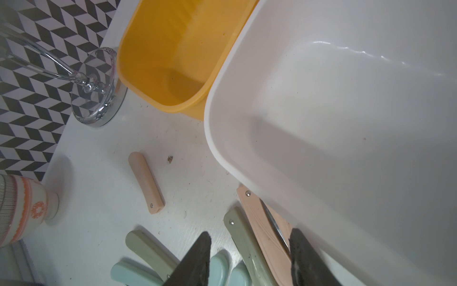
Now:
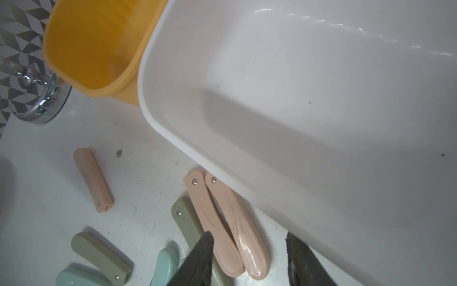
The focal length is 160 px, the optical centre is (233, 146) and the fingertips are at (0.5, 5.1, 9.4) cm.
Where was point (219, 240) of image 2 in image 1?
[274, 254]
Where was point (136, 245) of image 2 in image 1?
[185, 247]
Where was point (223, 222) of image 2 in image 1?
[278, 237]
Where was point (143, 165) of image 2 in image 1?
[193, 172]
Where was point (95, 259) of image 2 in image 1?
[147, 256]
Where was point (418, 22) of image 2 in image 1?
out of view
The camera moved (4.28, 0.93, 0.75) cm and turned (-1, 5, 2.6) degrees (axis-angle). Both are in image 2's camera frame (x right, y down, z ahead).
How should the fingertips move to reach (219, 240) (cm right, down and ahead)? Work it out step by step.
Same point in image 1: (274, 254)
Lens distortion: small
Corrected for the turn = (274, 254) rotated by (1, -5, -2.6) degrees = (264, 246)
Shift in x = 264 - 219 = 45 px
Pixels from centre = 264 - 233 = 31 px
Depth = (focal length · move right - pixels from centre · move ahead) / shift = (160 · 4.28 - 31 · 0.75) / 45 = (684.8 - 23.25) / 45 = 661.55 / 45 = 14.7 cm
Right of the camera ≈ -1.2 cm
Down from the camera ≈ 8.1 cm
From the fingertips = (right, down, depth) - fingertips = (-1.2, 8.1, 14.7) - (0.5, 5.1, 9.4) = (-1.7, 3.0, 5.3) cm
Is that point where the fingertips would close? no
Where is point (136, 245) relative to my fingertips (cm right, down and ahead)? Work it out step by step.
Same point in image 1: (185, 247)
Lens distortion: small
Corrected for the turn = (185, 247) rotated by (1, -5, -2.6) degrees = (175, 248)
Shift in x = 175 - 136 = 39 px
Pixels from centre = 175 - 233 = -58 px
Depth = (focal length · move right - pixels from centre · move ahead) / shift = (160 · 4.28 - (-58) · 0.75) / 39 = (684.8 - (-43.5)) / 39 = 728.3 / 39 = 18.7 cm
Right of the camera ≈ -11.4 cm
Down from the camera ≈ 10.8 cm
From the fingertips = (right, down, depth) - fingertips = (-11.4, 10.8, 18.7) - (0.5, 5.1, 9.4) = (-11.9, 5.7, 9.3) cm
Is that point where the fingertips would close? no
